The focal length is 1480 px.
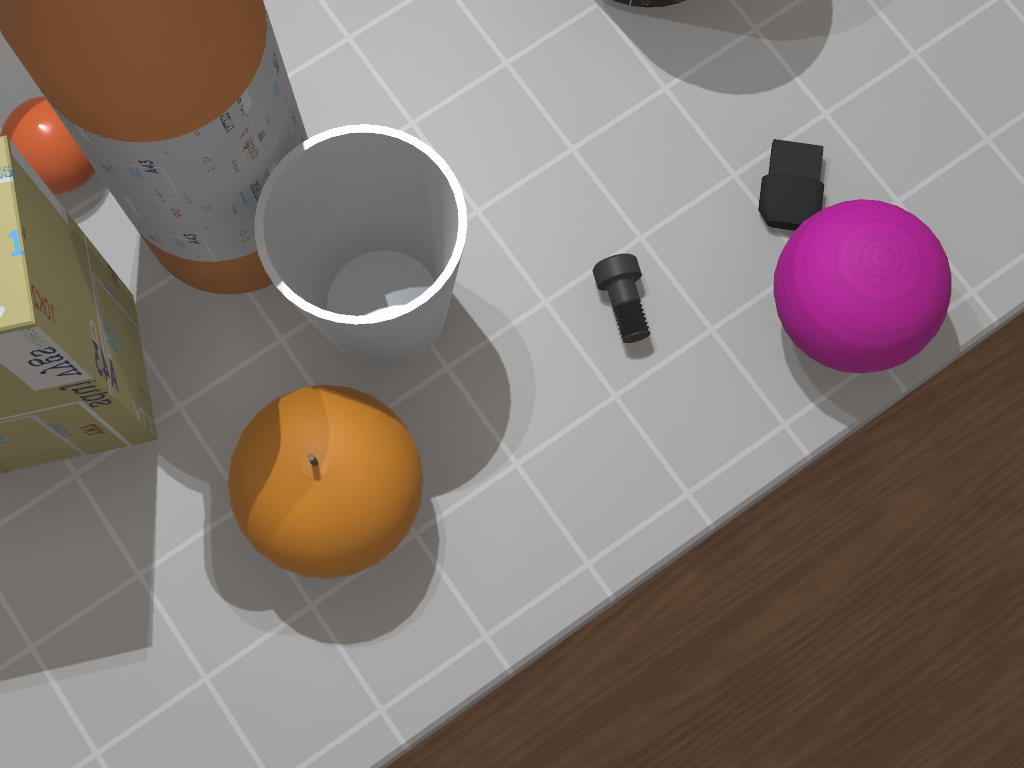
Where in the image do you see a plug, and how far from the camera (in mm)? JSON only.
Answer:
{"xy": [791, 184], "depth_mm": 604}

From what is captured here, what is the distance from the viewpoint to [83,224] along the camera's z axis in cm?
61.1

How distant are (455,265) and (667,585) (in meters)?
0.84

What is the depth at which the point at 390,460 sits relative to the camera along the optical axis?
0.53 m

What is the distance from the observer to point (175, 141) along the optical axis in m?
0.46

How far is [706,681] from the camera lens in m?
1.28

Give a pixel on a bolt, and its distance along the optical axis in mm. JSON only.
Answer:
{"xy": [623, 294], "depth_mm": 588}

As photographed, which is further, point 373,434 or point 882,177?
point 882,177

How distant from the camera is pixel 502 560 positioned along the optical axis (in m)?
0.58

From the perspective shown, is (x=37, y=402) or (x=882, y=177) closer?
(x=37, y=402)

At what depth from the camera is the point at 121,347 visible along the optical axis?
0.56 meters

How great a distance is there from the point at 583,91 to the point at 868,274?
0.519 ft

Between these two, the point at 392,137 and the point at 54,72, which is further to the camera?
the point at 392,137

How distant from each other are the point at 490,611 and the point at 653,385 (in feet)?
0.36

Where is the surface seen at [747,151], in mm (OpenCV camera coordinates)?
(99, -97, 619)

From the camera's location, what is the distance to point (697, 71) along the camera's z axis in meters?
0.63

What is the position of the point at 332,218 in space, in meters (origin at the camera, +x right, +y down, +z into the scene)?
(-0.069, -0.063, 0.567)

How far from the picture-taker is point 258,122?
486 mm

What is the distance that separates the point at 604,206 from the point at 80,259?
0.703 feet
